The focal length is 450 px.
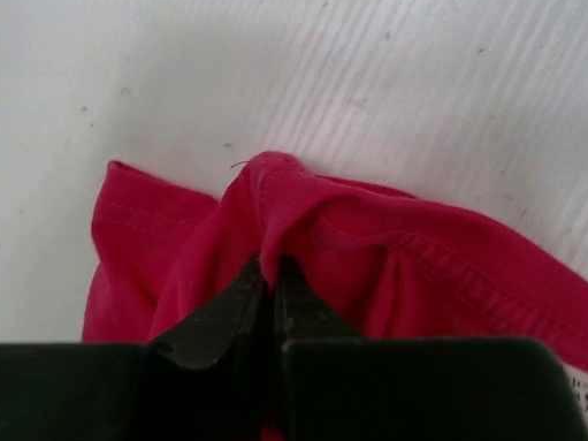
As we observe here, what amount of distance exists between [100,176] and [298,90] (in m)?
0.083

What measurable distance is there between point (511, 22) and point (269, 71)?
7.7cm

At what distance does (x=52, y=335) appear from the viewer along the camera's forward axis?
18.7 cm

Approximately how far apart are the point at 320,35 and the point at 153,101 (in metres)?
0.064

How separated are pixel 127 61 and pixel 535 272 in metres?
0.154

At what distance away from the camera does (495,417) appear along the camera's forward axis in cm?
3.0

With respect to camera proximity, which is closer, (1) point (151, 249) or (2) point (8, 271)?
(1) point (151, 249)

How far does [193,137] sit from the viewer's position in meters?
0.161

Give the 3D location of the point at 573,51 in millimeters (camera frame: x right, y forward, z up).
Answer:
(83, 132, 50)

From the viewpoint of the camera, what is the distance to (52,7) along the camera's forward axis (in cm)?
16.6

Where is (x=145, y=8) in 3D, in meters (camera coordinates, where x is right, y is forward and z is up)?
(-0.053, 0.158, 0.076)

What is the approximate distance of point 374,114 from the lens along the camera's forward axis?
0.147 meters

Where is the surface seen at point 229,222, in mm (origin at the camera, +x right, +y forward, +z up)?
(-21, 145, -1)

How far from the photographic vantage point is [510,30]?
13.5 cm

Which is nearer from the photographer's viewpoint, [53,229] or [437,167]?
[437,167]

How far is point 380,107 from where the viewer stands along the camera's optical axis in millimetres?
146

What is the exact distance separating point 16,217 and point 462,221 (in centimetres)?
17.1

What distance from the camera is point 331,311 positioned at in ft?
0.306

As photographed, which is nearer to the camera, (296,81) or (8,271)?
(296,81)

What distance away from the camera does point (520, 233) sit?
14.2 cm

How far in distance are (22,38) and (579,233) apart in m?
0.210
